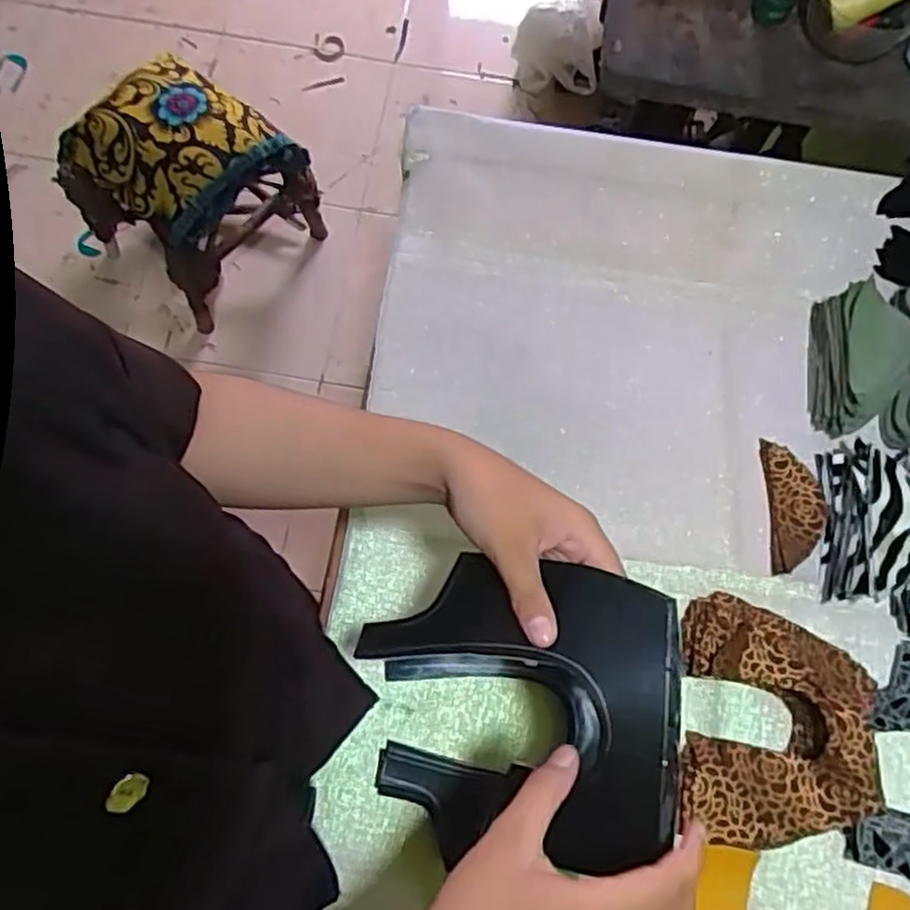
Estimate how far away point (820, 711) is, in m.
0.531
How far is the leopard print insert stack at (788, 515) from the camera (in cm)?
62.4
